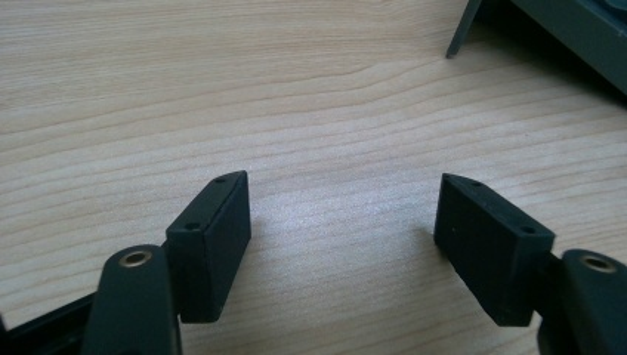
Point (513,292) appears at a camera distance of 2.6 inches.
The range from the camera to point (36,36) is 6.2 inches.
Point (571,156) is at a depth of 5.0 inches.
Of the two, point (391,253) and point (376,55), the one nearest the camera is point (391,253).
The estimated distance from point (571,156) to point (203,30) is 6.9 inches.
